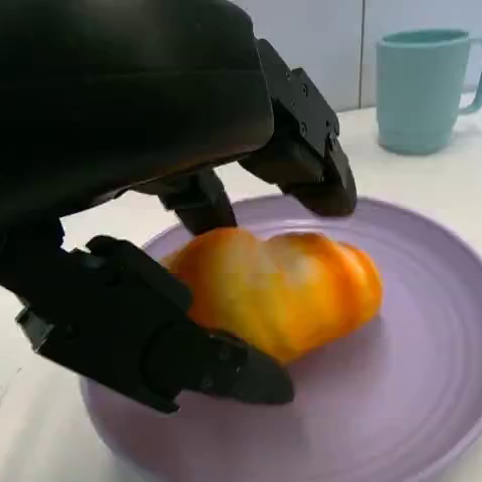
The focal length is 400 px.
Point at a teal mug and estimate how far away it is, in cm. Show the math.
Location: (422, 64)
Edge pixels: (435, 29), (435, 151)
Apparent span = 151 − 29 = 122 px
Physical span ≈ 10.3 cm
Distance = focal length × physical span ÷ apparent span = 400 × 10.3 ÷ 122 = 33.8 cm
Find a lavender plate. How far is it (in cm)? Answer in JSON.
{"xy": [396, 397], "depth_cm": 16.3}
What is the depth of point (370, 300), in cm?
16.8
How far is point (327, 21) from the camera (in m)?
0.417
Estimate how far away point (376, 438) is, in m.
0.150
